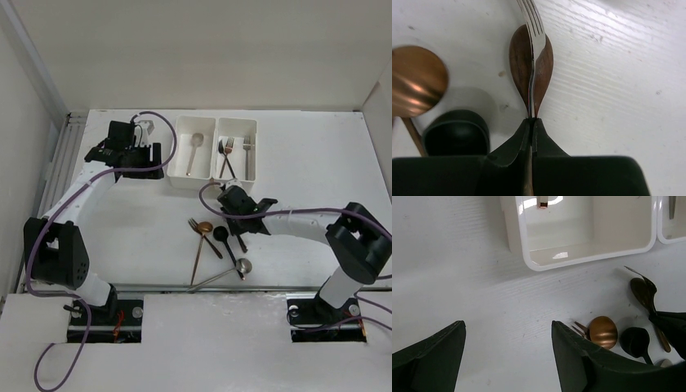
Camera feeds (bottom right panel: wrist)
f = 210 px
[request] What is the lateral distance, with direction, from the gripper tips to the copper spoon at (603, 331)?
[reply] Right 14.2 centimeters.
